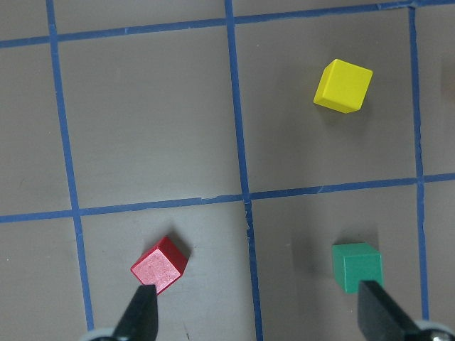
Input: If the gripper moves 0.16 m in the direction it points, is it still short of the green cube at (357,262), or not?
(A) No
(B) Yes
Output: B
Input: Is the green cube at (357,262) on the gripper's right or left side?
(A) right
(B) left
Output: A
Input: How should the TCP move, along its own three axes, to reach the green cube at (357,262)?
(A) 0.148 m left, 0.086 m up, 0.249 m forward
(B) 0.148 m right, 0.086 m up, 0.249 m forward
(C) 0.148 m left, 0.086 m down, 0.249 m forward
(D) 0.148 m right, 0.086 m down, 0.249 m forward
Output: D
